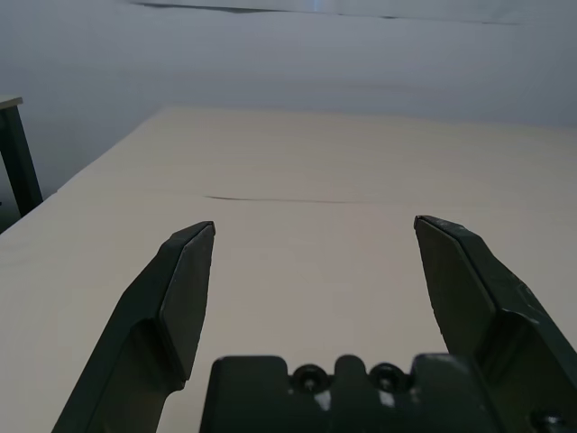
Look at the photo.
Query: Looking at this photo, what's the depth of the spot at pixel [425, 116]? Use cm.
Result: Roughly 93 centimeters.
Query: For this image, determine the depth of the spot at pixel [515, 332]. Use cm.
Result: Roughly 8 centimeters.
Query: camera to the spot at pixel [264, 98] distance pls
Use cm.
Result: Roughly 92 centimeters.
